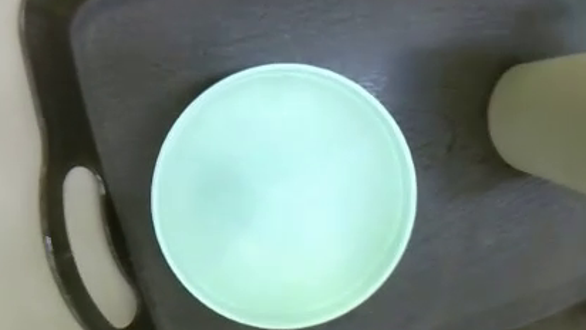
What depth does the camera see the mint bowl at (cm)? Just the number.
25.3
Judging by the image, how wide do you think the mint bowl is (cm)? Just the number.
12.8
